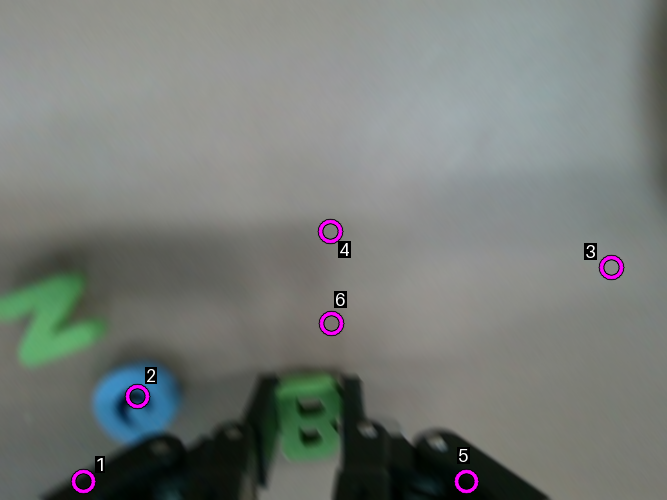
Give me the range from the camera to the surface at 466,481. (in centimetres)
9.3
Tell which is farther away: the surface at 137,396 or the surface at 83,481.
surface at 137,396
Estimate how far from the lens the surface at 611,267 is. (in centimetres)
16.4
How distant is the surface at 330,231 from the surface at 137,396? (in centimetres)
10.5
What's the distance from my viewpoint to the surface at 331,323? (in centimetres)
16.6
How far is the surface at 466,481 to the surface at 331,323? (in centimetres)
8.3
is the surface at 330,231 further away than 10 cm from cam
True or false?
true
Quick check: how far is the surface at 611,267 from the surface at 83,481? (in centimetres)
19.3
